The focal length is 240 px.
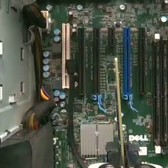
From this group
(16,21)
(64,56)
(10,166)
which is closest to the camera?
(10,166)

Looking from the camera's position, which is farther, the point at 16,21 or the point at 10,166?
the point at 16,21

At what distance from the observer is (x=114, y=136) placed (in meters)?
0.329

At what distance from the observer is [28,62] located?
0.301 meters

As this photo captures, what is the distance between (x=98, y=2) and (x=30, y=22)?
102mm

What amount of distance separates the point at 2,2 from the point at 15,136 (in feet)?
0.404

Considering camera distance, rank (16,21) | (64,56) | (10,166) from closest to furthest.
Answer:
(10,166) → (16,21) → (64,56)

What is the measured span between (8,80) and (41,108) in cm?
5.2

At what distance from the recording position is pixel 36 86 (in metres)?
0.332

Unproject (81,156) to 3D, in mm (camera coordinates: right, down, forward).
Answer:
(-2, 97, 328)

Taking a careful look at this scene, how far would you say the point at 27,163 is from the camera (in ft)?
0.725

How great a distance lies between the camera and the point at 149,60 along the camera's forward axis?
324 millimetres

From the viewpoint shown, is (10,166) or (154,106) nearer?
(10,166)

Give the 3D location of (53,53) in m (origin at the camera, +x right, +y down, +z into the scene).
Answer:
(-0.041, -0.042, 0.331)

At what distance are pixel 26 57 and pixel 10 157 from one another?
126 millimetres

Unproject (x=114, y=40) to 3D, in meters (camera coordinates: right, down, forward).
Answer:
(0.040, -0.058, 0.315)

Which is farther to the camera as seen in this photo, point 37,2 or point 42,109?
point 37,2

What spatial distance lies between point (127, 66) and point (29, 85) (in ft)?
0.422

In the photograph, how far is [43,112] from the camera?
270mm

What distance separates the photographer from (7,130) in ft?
0.760

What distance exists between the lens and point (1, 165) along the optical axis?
7.86 inches

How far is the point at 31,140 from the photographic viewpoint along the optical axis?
22.8 centimetres

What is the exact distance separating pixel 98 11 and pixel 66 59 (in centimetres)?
8.0
